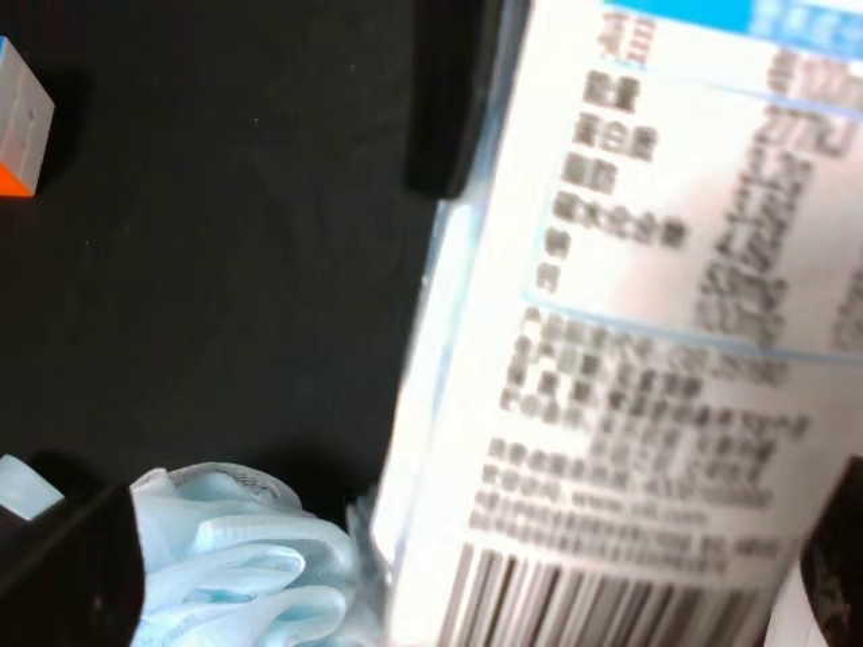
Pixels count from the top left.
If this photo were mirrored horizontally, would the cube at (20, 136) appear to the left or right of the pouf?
Right
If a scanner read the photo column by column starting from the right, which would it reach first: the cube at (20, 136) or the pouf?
The pouf
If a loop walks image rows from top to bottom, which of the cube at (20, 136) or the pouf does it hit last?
The pouf
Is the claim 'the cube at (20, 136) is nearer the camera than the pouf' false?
Yes
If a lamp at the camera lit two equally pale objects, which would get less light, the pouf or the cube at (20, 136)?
The cube
